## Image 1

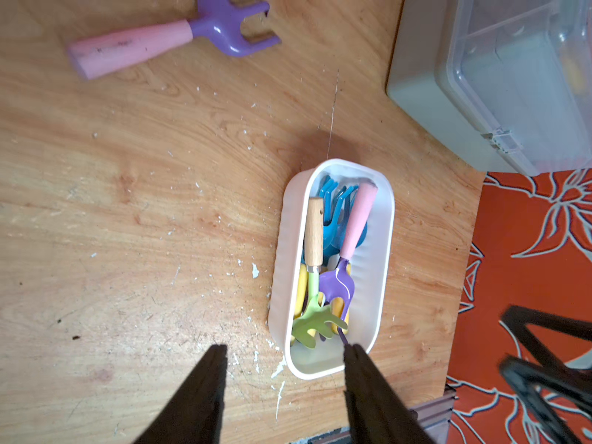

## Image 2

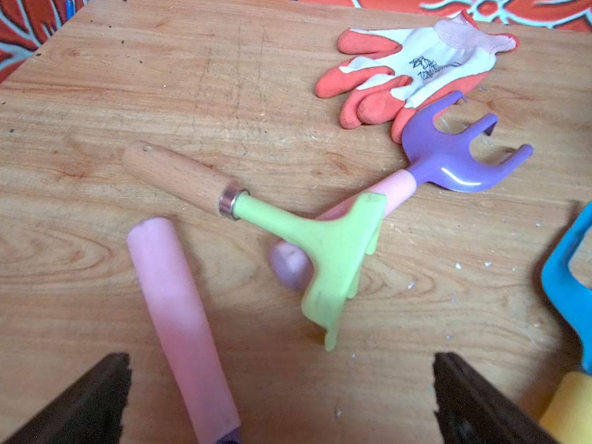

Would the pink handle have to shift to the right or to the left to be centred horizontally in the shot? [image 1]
right
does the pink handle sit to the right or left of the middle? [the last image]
left
